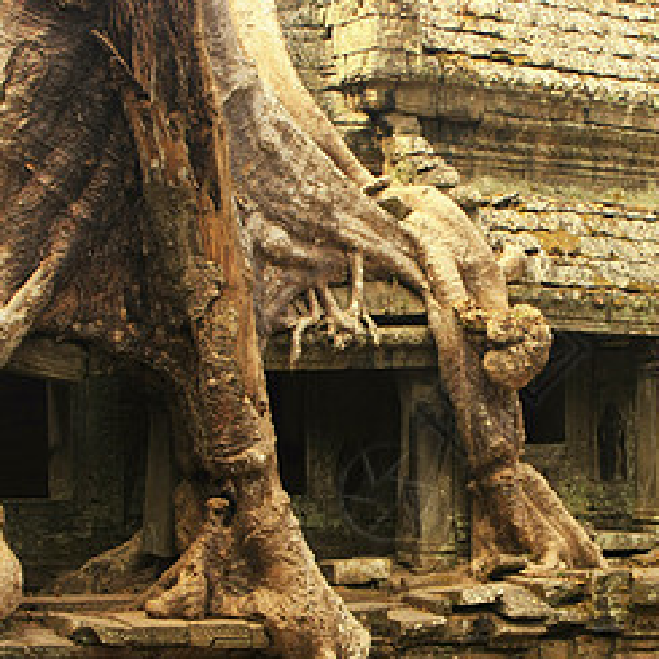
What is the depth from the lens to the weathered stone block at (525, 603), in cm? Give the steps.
Edges: (497, 610), (553, 610)
Actual size parallel to the image plane ≈ 38.3 cm
Apparent size = 553 − 497 = 56 px
Focal length ≈ 1690 px
Depth = focal length × actual size / apparent size = 1690 × 38.3 / 56 = 1155.8 cm
